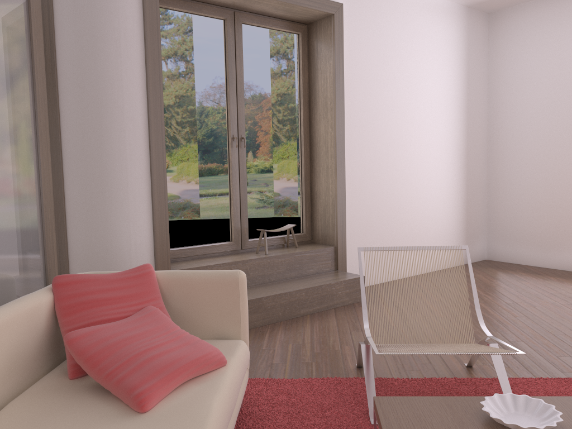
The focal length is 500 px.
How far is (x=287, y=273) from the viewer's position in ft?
15.3

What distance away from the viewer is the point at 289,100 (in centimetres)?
503

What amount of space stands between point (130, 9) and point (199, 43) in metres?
0.83

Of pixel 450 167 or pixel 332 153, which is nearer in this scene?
pixel 332 153

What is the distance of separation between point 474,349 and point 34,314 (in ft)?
6.58

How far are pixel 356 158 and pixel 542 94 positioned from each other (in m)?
2.64

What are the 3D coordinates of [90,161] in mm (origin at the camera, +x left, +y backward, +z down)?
(1459, -3701, -399)

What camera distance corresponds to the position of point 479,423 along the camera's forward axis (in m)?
1.65

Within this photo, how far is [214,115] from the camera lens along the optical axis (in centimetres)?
452

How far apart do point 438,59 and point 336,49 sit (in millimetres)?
1682

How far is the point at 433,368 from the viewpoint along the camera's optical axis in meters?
3.08

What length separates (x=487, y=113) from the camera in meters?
6.55

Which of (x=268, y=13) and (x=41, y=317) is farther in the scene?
(x=268, y=13)

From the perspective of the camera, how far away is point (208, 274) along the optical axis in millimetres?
2460

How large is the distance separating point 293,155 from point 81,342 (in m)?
3.49

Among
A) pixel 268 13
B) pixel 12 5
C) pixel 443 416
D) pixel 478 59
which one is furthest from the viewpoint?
pixel 478 59

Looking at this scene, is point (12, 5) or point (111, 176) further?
point (111, 176)

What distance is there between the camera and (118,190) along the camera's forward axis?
12.2 feet

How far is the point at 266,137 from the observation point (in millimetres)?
4882

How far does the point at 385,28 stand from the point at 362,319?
3.12 metres

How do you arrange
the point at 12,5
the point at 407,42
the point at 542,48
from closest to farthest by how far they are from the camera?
1. the point at 12,5
2. the point at 407,42
3. the point at 542,48

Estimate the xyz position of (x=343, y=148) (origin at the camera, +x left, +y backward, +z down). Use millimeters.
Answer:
(-581, -4974, -659)

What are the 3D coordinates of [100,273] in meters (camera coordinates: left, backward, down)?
(0.94, -2.50, 0.30)
